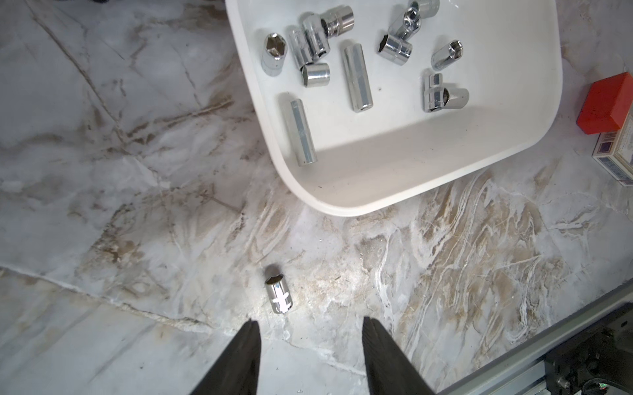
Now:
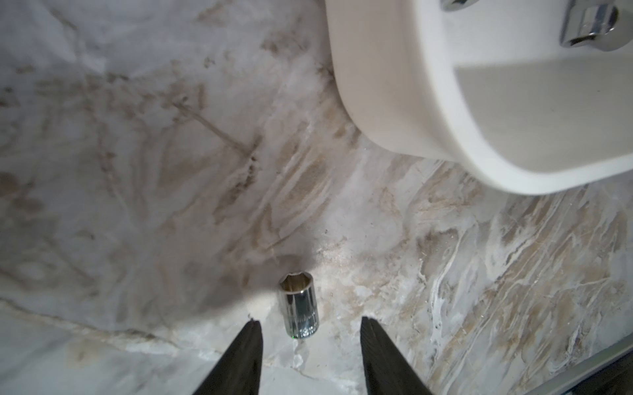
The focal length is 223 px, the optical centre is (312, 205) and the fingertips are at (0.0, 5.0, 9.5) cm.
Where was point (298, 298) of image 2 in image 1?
[277, 285]
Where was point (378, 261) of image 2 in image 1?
[330, 263]
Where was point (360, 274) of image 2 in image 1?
[319, 272]
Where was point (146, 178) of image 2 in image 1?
[189, 233]
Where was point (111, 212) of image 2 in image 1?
[174, 252]
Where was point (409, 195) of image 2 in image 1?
[342, 218]
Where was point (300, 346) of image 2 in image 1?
[287, 324]
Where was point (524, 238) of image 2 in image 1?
[443, 234]
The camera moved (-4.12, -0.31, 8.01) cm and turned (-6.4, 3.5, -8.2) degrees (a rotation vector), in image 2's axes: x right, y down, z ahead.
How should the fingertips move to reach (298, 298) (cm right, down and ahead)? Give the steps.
Same point in image 1: (277, 285)
Lens distortion: small
Corrected for the turn = (277, 285) rotated by (6.4, -3.5, 8.2) degrees = (255, 252)
Parallax in y = 252 - 298 = -46 px
Pixels from centre = 252 - 205 = 47 px
Depth = (focal length · move down - pixels from centre · move ahead) / parallax = (223 · (-0.31) - 47 · 8.01) / (-46) = (-69.13 - 376.47) / (-46) = -445.6 / (-46) = 9.7 cm
Right of the camera ≈ -0.6 cm
Down from the camera ≈ 3.8 cm
From the fingertips = (right, down, depth) - fingertips = (-0.6, 3.8, 9.7) - (0.0, 5.0, 9.5) = (-0.6, -1.2, 0.2) cm
Between the fingers? maybe
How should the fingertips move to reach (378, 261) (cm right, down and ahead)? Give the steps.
Same point in image 1: (330, 263)
Lens distortion: small
Corrected for the turn = (330, 263) rotated by (6.4, -3.5, 8.2) degrees = (310, 238)
Parallax in x = 310 - 378 = -68 px
Pixels from centre = 310 - 312 = -2 px
Depth = (focal length · move right - pixels from centre · move ahead) / parallax = (223 · (-4.12) - (-2) · 8.01) / (-68) = (-918.76 - (-16.02)) / (-68) = -902.74 / (-68) = 13.3 cm
Right of the camera = (x - centre x) · depth / focal length = (378 - 312) · 13.3 / 223 = 3.9 cm
Down from the camera = (y - centre y) · depth / focal length = (261 - 205) · 13.3 / 223 = 3.3 cm
From the fingertips = (right, down, depth) - fingertips = (3.9, 3.3, 13.3) - (0.0, 5.0, 9.5) = (3.9, -1.7, 3.8) cm
Between the fingers? no
